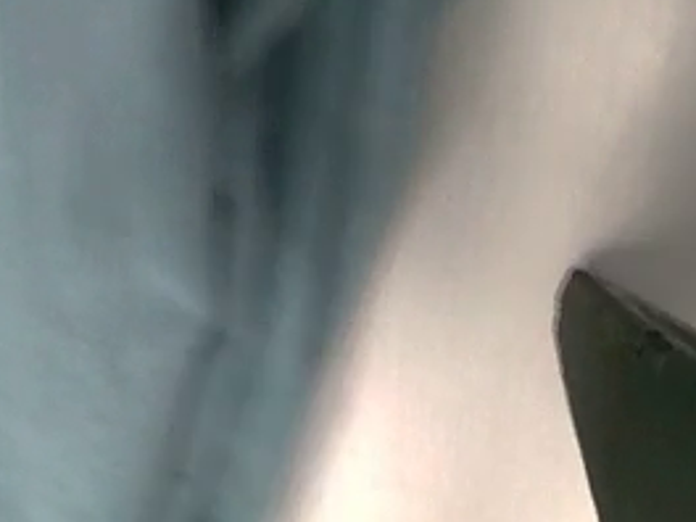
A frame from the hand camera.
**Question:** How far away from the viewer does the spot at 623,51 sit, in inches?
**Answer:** 5.1 in.

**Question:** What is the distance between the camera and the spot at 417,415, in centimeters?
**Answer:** 17.9 cm.

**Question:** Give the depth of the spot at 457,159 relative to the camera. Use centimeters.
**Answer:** 15.1 cm.

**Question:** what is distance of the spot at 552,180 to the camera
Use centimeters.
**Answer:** 14.4 cm.

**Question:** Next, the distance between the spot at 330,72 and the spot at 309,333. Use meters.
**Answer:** 0.048 m.

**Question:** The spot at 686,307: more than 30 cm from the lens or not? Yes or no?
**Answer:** No.

